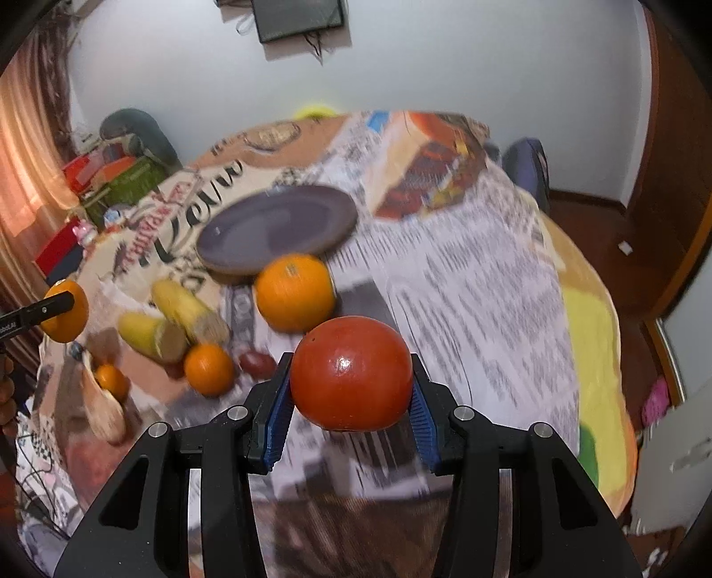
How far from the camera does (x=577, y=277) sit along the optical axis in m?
0.222

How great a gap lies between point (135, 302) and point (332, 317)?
0.855 feet

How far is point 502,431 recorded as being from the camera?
0.066 metres

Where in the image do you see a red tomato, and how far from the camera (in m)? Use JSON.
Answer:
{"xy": [353, 374], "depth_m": 0.089}

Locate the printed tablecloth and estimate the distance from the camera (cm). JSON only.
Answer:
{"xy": [467, 267], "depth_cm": 23.9}

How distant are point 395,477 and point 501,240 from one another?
0.799 ft

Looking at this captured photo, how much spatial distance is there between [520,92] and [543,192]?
538 mm

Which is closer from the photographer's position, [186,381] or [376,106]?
[186,381]

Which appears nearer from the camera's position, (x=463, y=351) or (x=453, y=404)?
(x=453, y=404)

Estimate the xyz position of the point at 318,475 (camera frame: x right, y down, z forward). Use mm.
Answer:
(-18, 109, 139)

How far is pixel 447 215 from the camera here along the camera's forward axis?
292mm

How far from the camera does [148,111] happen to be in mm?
1037

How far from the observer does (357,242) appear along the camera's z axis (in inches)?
11.08

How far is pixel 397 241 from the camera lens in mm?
274

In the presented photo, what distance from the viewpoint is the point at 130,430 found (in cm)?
14.6

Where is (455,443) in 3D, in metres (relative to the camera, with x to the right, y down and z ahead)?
(0.031, 0.043, 0.066)

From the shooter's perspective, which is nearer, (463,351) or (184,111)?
(463,351)

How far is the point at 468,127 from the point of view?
0.490 meters

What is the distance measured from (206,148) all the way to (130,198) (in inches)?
20.69
